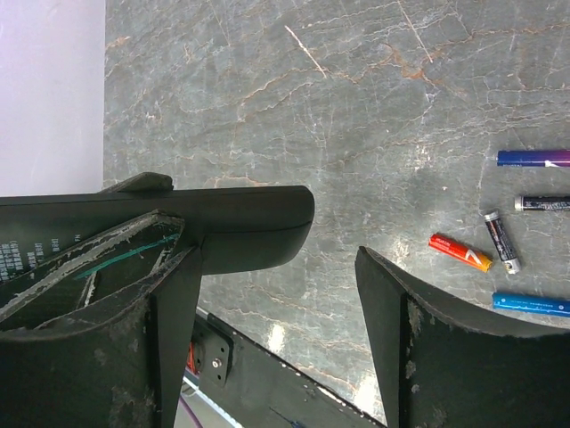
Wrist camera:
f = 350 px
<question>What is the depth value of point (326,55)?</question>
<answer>0.302 m.</answer>
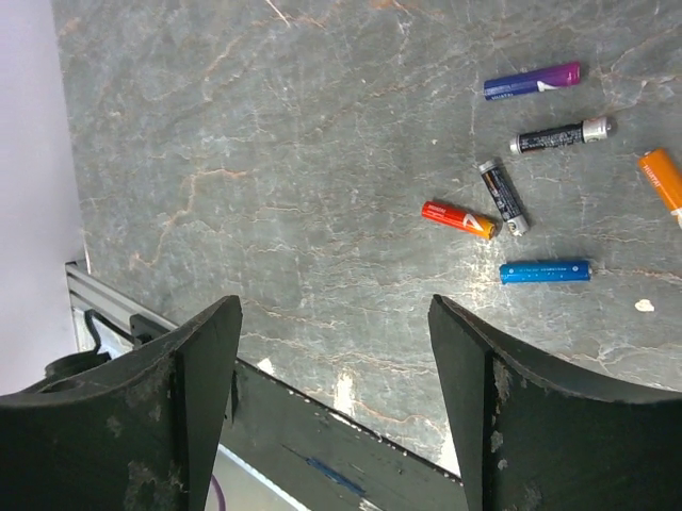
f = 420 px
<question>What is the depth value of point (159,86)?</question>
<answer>0.399 m.</answer>
